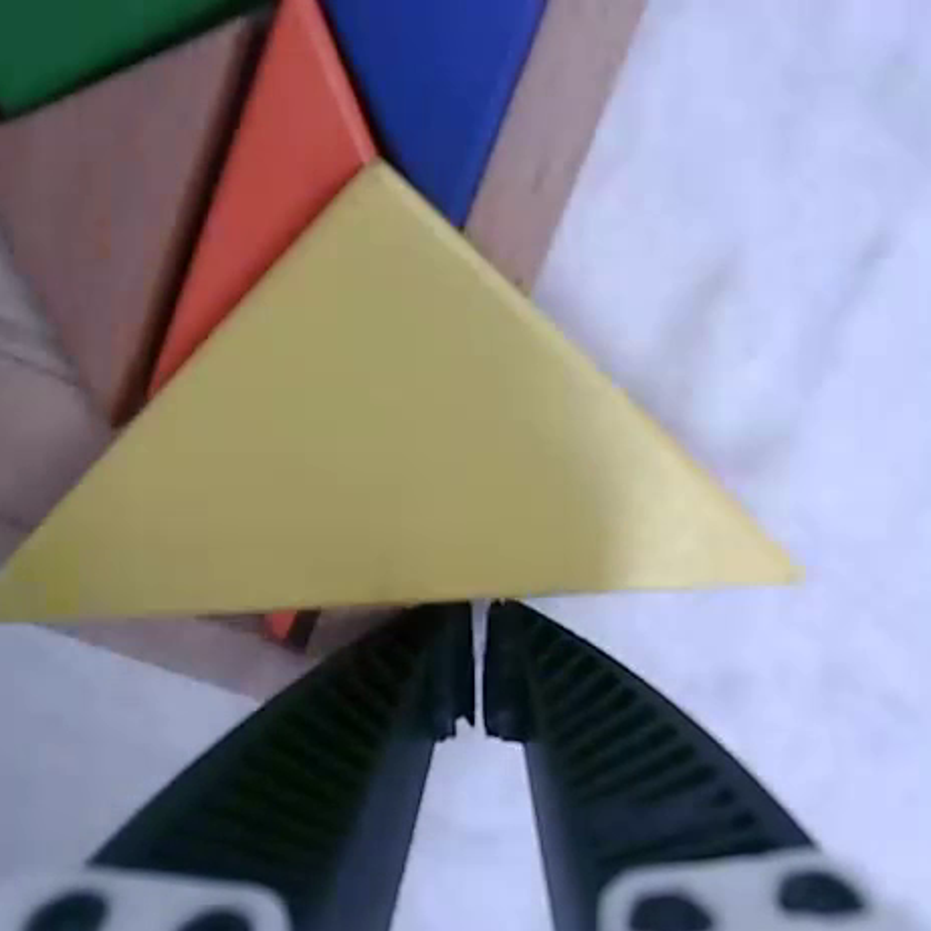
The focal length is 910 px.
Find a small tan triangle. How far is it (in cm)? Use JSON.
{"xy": [91, 182], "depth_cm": 9.7}
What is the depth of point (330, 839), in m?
0.087
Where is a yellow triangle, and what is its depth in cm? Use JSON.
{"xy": [384, 435], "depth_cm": 10.1}
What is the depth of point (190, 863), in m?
0.083
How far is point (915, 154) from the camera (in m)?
0.101
